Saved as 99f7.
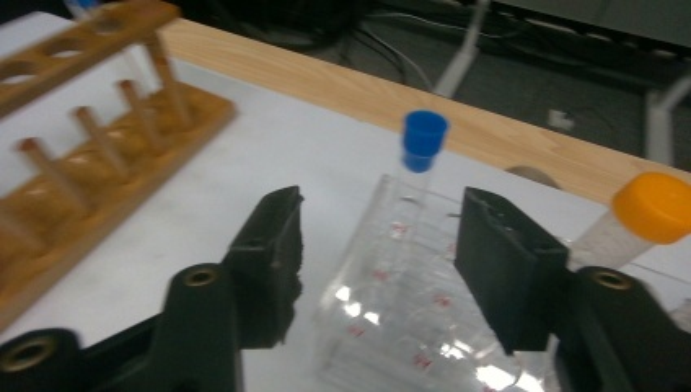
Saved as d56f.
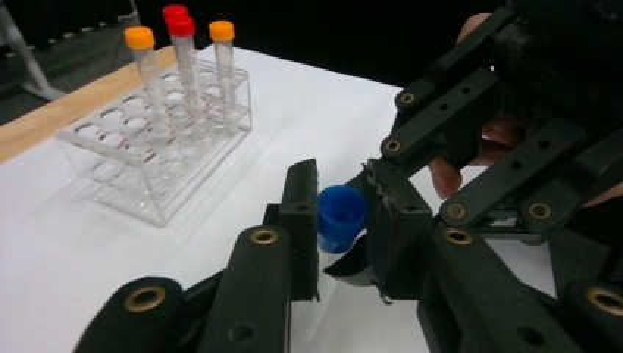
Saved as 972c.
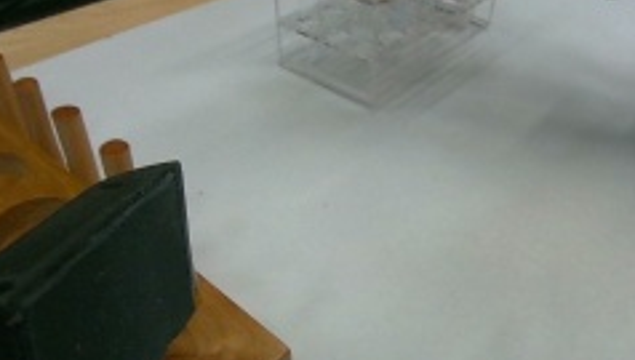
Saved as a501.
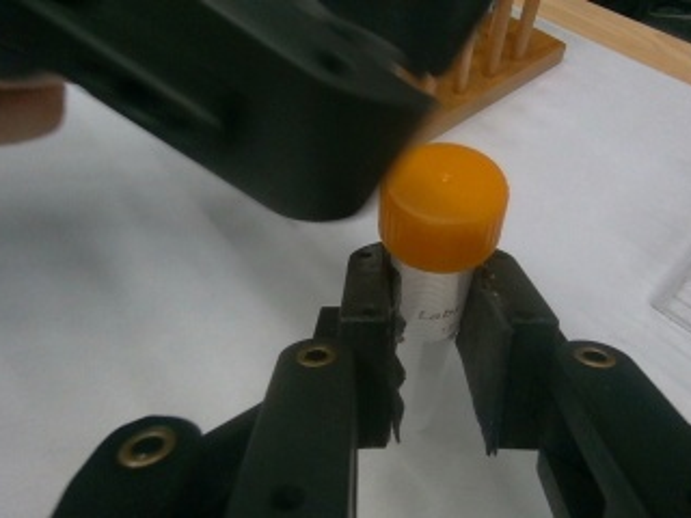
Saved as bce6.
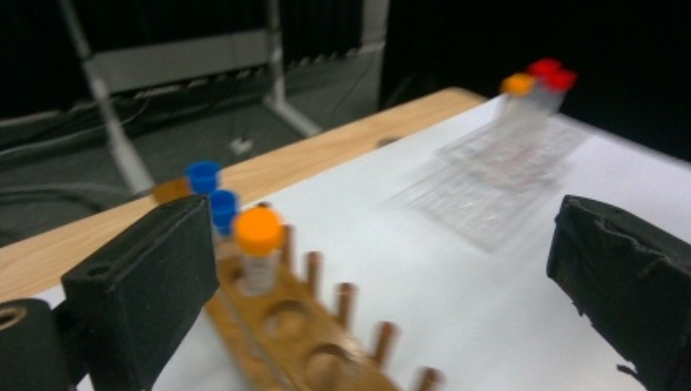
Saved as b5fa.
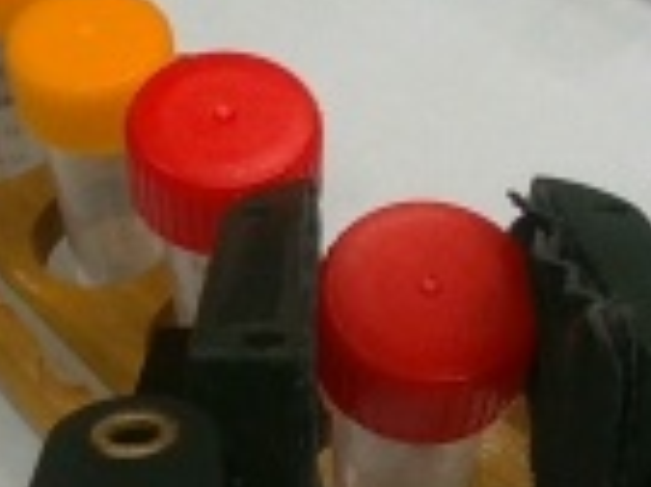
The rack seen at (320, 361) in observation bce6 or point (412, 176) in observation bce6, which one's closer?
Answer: rack seen at (320, 361) in observation bce6
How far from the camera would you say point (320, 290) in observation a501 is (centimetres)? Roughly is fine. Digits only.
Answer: 23
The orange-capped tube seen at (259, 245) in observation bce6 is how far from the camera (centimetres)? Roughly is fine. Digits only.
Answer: 16
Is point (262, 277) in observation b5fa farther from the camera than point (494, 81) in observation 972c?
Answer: No
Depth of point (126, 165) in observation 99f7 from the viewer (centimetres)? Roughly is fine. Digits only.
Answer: 23
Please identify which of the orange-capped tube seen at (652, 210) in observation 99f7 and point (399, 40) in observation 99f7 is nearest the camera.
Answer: orange-capped tube seen at (652, 210) in observation 99f7
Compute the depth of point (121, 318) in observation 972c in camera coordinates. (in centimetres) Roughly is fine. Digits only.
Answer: 8
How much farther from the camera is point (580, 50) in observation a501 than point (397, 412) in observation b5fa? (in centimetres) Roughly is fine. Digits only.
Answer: 26
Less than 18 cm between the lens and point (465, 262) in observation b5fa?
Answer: Yes
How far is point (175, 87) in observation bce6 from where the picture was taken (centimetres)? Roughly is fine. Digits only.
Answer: 197
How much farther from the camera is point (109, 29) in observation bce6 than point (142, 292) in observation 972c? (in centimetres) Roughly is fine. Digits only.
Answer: 148
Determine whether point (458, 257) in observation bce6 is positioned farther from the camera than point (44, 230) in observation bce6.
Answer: No
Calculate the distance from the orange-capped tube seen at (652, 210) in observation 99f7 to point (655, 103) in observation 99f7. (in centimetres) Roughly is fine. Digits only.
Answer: 166
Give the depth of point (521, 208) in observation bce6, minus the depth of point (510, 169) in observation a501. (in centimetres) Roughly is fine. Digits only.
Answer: 10
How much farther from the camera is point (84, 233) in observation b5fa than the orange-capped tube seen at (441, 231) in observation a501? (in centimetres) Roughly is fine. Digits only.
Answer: 9
